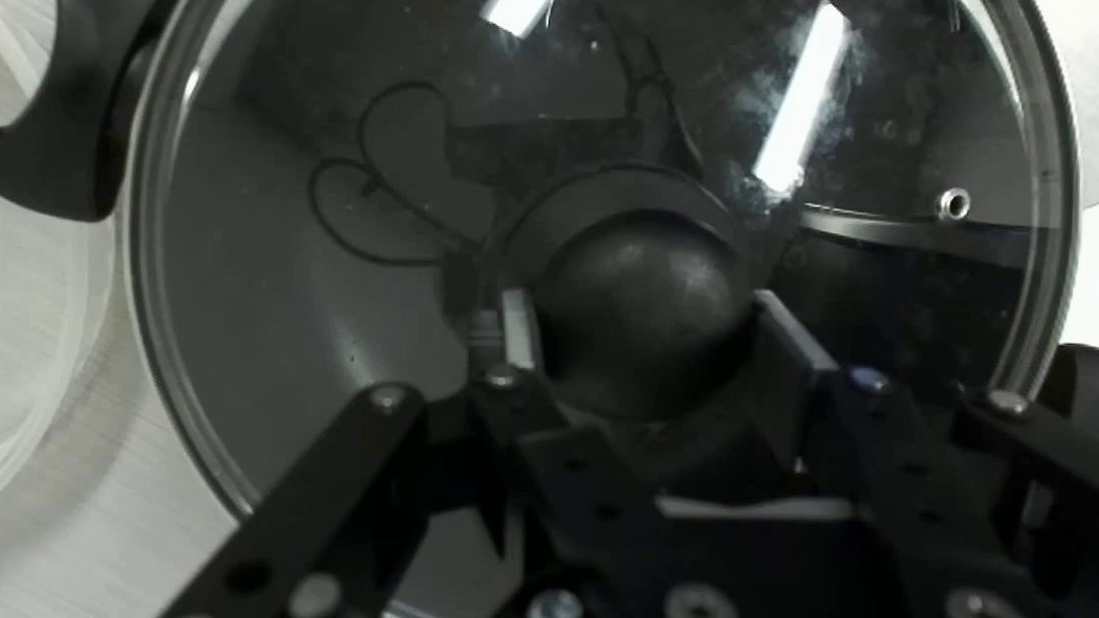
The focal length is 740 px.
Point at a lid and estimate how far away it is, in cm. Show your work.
Position in the image: (459, 56)
Edge pixels: (132, 222), (1059, 78)
Size in the image = sqrt((1059 - 132)**2 + (222 - 78)**2) = 938 px
Actual size ~ 25.2 cm
Depth = focal length * actual size / size in the image = 740 * 25.2 / 938 = 19.9 cm
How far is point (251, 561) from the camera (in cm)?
8.5
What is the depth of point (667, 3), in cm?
19.4
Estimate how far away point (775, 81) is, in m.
0.198
